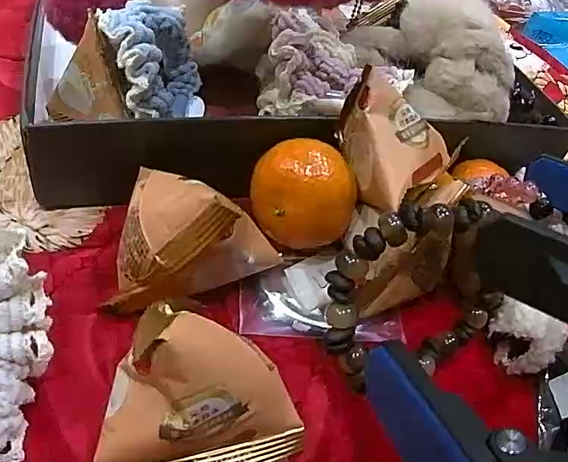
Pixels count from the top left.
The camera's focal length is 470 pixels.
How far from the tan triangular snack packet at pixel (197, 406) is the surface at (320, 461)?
0.052 m
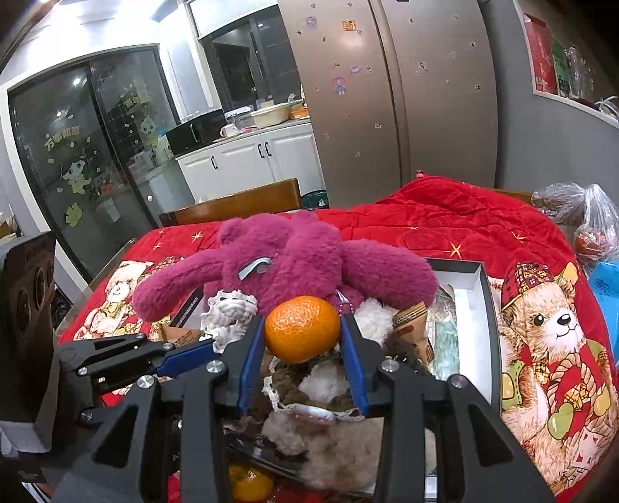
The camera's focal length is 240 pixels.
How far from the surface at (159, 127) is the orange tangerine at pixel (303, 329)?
2.395 m
